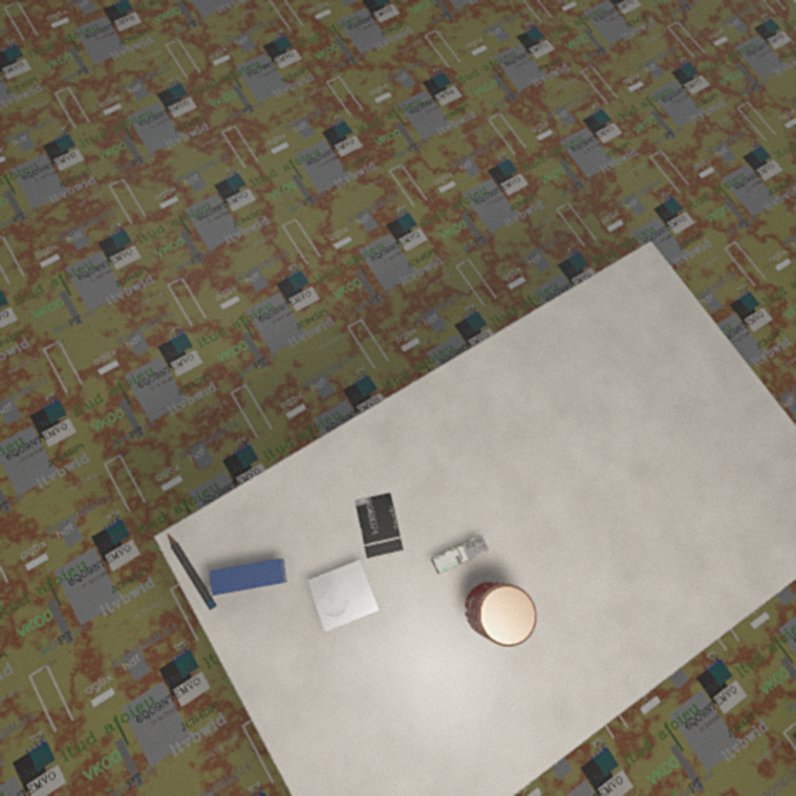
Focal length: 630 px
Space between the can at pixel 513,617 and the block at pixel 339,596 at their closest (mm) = 118
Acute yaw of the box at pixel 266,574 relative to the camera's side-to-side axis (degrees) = 10
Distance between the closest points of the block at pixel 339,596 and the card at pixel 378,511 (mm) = 8
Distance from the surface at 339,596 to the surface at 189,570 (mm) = 206
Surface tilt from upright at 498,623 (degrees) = 90
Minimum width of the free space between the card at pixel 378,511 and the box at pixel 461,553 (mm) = 40
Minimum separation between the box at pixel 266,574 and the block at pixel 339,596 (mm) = 29
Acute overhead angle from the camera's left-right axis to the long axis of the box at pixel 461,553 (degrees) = 25
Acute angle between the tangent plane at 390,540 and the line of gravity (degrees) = 90
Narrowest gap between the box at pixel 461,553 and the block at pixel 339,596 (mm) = 92
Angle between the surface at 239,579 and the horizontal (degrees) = 0
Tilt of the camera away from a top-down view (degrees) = 15
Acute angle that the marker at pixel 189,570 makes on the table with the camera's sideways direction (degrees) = 54
